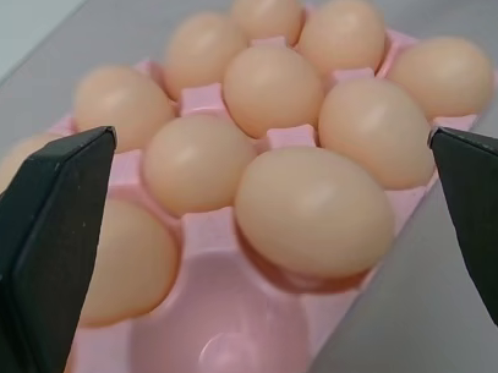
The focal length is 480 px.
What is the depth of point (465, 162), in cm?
9.1
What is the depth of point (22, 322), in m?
0.061
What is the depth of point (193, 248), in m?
0.151
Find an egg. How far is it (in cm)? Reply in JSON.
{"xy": [313, 214], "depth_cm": 13.6}
